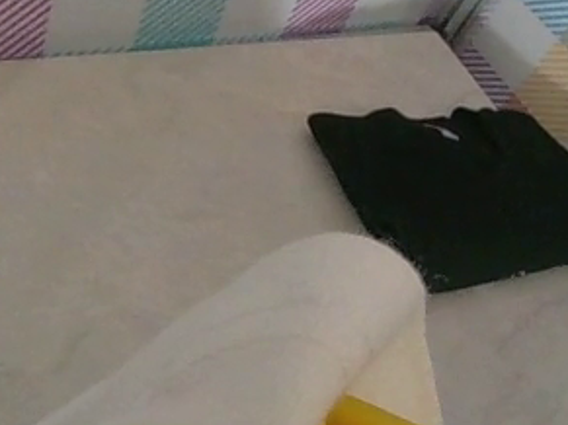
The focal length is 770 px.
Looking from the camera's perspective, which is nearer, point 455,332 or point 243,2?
point 455,332

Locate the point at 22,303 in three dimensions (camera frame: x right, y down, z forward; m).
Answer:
(-0.171, 0.059, 0.506)

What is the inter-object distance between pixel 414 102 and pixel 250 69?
0.599 ft

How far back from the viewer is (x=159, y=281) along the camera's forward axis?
0.56 m

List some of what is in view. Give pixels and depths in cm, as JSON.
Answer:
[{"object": "t-shirt", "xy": [268, 355], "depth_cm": 8.0}]

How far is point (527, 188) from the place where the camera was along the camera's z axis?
69.7cm

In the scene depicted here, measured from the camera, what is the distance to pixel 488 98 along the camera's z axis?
0.85m

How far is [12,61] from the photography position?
0.62 m

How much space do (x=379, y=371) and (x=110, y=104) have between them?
22.83 inches

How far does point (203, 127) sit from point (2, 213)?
0.632 feet

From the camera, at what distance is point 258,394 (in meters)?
0.08

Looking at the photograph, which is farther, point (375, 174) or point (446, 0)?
point (446, 0)

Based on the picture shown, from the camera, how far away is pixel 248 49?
749mm

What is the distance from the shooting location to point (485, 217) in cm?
65.6

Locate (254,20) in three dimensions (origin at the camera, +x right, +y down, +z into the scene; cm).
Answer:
(-3.0, -19.5, 76.2)

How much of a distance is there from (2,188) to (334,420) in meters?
0.51

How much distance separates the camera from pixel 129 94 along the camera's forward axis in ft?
2.14

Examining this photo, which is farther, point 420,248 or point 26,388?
point 420,248
